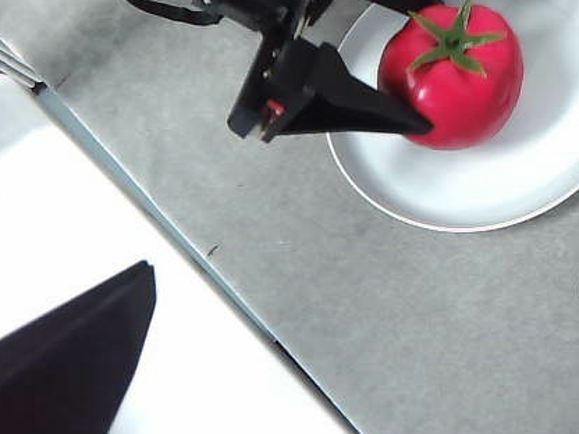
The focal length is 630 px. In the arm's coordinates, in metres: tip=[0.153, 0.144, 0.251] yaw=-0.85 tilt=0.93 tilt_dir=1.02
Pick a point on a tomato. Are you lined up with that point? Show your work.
Tomato: pixel (455, 81)
Spot straight below the gripper: (533, 399)
Error right in the picture ≈ -0.012 m
Error up in the picture ≈ 0.142 m
Picture right, in the arm's axes = (cos(yaw), sin(yaw)) = (cos(-0.85), sin(-0.85)) = (0.660, -0.751)
Picture up, in the arm's axes = (-sin(yaw), cos(yaw)) = (0.751, 0.660)
Move = error right × picture right + error up × picture up = -0.012 × (0.660, -0.751) + 0.142 × (0.751, 0.660) = (0.099, 0.103) m
Goal = tip + move = (0.153, 0.144) + (0.099, 0.103) = (0.252, 0.247) m
Distance to move = √(0.099² + 0.103²) = 0.143 m
Lined up (within 0.02 m)? 0.143 ≥ 0.02, so no
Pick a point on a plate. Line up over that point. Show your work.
Plate: pixel (567, 145)
Spot straight below the gripper: (533, 399)
Error right in the picture ≈ 0.035 m
Error up in the picture ≈ 0.131 m
Picture right, in the arm's axes = (cos(yaw), sin(yaw)) = (cos(-0.85), sin(-0.85)) = (0.660, -0.751)
Picture up, in the arm's axes = (-sin(yaw), cos(yaw)) = (0.751, 0.660)
Move = error right × picture right + error up × picture up = 0.035 × (0.660, -0.751) + 0.131 × (0.751, 0.660) = (0.121, 0.060) m
Goal = tip + move = (0.153, 0.144) + (0.121, 0.060) = (0.274, 0.204) m
Distance to move = √(0.121² + 0.060²) = 0.135 m
Lined up before the move (within 0.02 m)? 0.135 ≥ 0.02, so no
